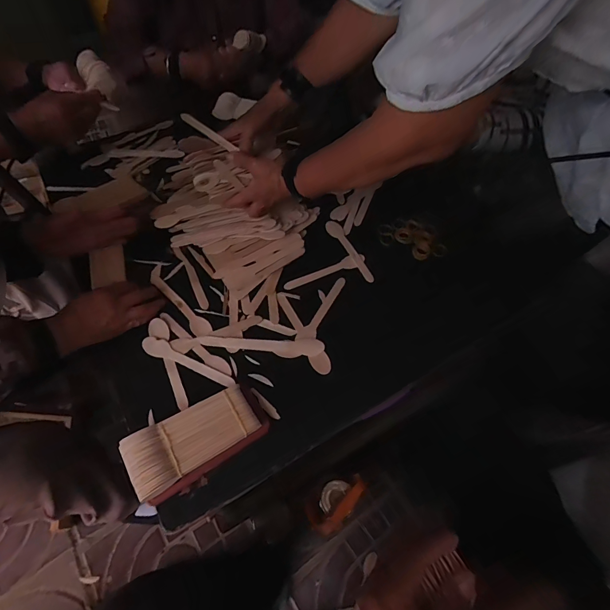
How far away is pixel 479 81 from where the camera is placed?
298mm

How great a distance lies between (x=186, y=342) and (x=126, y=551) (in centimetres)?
55.2

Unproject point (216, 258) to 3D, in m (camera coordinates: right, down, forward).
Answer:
(-0.158, -0.082, 0.629)

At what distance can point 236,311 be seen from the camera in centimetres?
57.9

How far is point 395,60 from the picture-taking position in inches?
11.88

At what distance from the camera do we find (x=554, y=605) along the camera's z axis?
1.895 feet

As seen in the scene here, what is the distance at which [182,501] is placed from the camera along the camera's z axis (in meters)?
0.436

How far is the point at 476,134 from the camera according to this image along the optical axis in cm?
76.0

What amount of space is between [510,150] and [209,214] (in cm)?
64.6

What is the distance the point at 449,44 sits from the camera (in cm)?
27.5

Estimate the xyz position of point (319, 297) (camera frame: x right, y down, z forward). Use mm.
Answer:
(24, -13, 605)

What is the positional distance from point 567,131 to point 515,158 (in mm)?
264

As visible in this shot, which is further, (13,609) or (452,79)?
(13,609)

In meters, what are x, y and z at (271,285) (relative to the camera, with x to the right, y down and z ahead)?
(-0.058, -0.033, 0.608)

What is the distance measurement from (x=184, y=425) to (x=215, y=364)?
103mm

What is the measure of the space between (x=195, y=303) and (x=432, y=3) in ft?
1.578

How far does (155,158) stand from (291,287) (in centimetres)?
46.4

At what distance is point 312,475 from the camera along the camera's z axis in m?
0.652

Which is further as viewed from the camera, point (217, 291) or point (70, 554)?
point (70, 554)

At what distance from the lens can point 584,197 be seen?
46.5 cm

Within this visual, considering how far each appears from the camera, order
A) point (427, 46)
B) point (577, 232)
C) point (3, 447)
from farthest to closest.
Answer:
1. point (577, 232)
2. point (3, 447)
3. point (427, 46)

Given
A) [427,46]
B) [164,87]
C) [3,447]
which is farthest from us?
[164,87]
